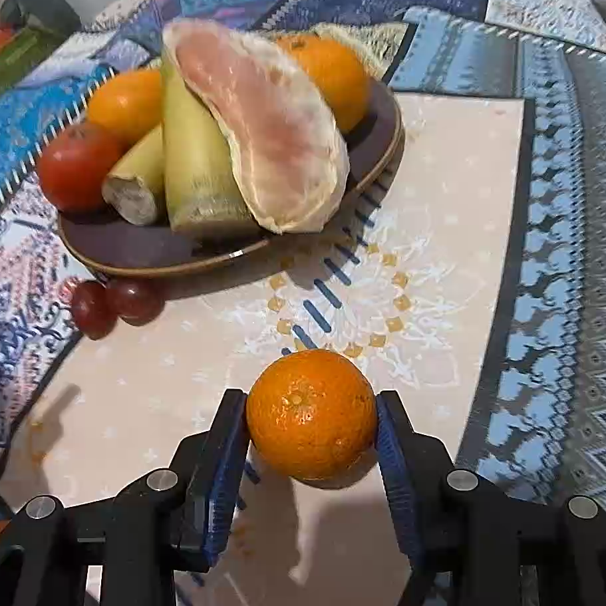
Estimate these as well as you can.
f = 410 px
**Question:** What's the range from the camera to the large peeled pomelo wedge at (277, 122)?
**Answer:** 13.9 centimeters from the camera.

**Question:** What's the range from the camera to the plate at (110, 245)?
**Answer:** 17.8 centimeters from the camera.

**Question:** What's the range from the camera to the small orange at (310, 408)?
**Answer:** 10.1 centimeters from the camera.

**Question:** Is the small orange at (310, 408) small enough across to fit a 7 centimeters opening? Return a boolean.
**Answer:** True

